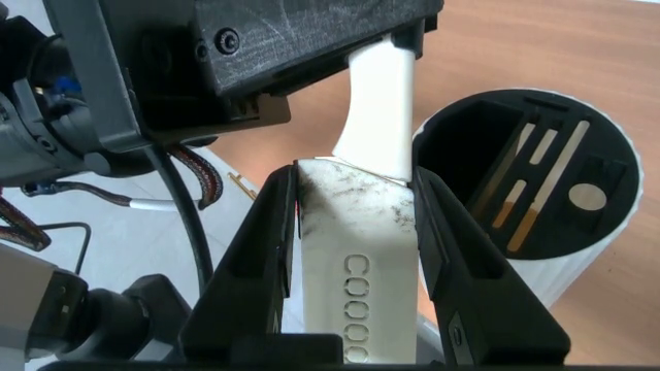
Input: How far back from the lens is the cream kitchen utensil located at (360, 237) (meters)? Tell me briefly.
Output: 0.120 metres or so.
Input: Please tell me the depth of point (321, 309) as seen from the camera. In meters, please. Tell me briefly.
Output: Roughly 0.125 metres from the viewpoint.
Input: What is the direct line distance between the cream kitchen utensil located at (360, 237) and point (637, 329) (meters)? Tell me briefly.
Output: Straight line: 0.379 metres.
